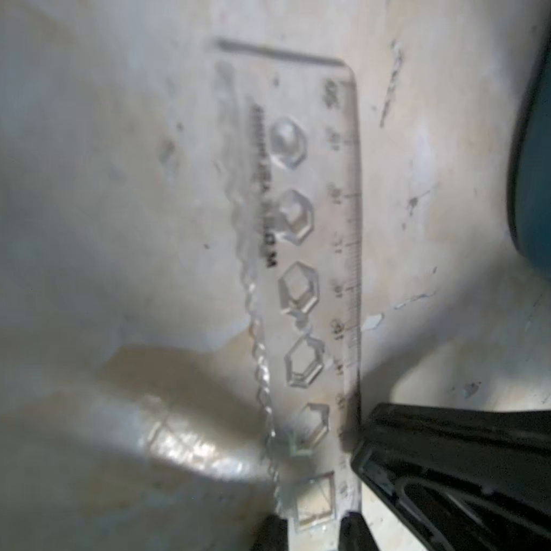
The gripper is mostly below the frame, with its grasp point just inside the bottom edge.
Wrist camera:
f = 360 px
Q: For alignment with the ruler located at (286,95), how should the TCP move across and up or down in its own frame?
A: Left 0.2 inches / up 3.7 inches.
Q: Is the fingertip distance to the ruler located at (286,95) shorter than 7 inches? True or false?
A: True.
